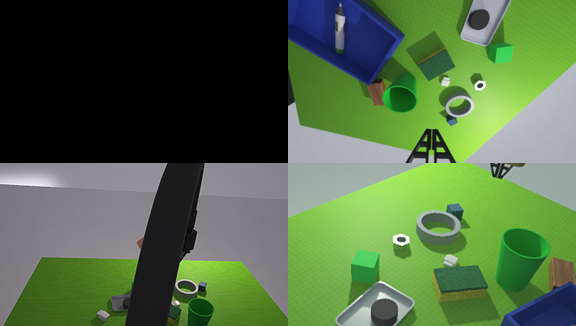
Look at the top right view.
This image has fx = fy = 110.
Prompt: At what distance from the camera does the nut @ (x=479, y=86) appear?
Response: 36.1 centimeters

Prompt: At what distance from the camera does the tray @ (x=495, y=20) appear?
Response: 27.3 centimeters

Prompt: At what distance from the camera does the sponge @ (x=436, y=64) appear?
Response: 29.9 centimeters

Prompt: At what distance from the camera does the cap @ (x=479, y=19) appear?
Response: 25.4 centimeters

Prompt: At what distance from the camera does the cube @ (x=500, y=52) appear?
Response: 27.5 centimeters

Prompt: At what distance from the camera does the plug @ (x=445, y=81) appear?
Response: 34.8 centimeters

